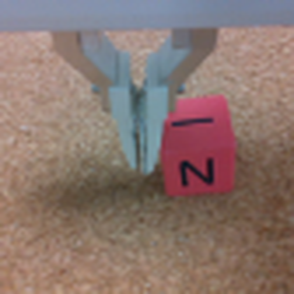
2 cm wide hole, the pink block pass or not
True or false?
False
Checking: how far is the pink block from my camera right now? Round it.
17 cm
